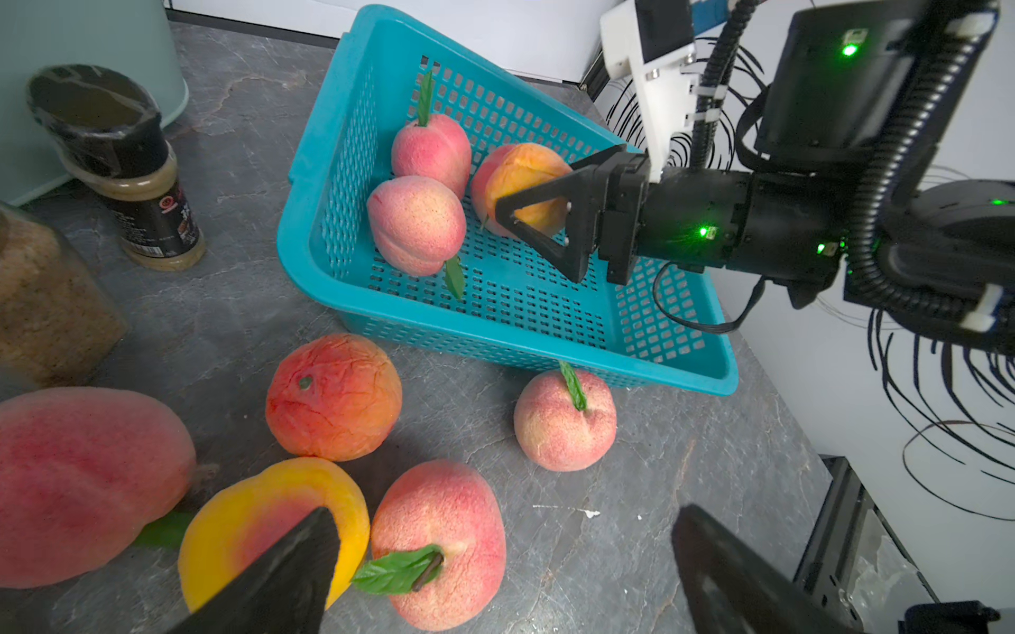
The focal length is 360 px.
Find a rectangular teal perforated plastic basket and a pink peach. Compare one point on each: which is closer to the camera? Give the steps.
Rectangular teal perforated plastic basket: pixel (399, 311), depth ≈ 18.2 cm
Pink peach: pixel (414, 210), depth ≈ 25.5 cm
Comparison: 18.2 < 25.5
Closer to the camera: rectangular teal perforated plastic basket
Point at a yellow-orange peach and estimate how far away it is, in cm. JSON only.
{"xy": [523, 166], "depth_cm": 25.4}
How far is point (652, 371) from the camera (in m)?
0.254
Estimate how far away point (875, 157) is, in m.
0.159
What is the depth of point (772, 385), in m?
0.533
